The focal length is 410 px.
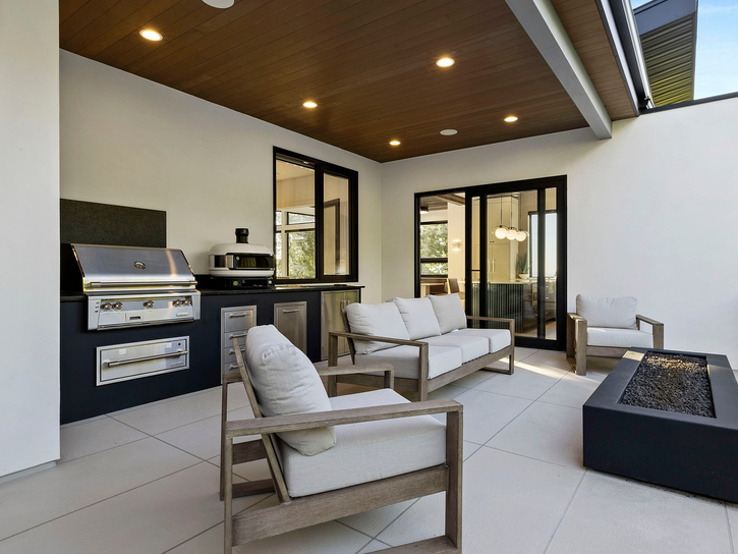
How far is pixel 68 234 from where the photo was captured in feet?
11.5

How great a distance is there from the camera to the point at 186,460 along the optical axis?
2.35 meters

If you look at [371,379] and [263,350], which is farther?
[371,379]

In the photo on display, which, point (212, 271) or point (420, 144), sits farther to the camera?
point (420, 144)

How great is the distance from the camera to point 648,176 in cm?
483

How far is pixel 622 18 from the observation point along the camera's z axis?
127 inches

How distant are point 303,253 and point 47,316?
360 cm

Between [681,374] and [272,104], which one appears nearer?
[681,374]

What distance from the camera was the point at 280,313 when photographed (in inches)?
175

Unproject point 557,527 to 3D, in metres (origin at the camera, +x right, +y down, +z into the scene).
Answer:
(0.79, 1.05, 1.73)

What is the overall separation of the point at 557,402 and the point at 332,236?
3.91 meters

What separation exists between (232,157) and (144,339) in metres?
2.40

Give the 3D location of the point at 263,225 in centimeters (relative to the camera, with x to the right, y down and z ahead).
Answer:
(-130, -63, 511)

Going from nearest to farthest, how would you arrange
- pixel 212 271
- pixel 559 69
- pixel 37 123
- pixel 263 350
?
1. pixel 263 350
2. pixel 37 123
3. pixel 559 69
4. pixel 212 271

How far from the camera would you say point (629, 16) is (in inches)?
127

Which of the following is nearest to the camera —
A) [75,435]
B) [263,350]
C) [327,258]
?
[263,350]

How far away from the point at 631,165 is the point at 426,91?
8.91 feet

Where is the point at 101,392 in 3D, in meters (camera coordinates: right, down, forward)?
(-1.98, 0.85, 3.06)

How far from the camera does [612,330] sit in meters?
4.28

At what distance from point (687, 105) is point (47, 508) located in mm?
6372

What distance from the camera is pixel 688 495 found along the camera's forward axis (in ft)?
6.52

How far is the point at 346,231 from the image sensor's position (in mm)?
6524

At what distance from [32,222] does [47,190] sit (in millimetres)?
189
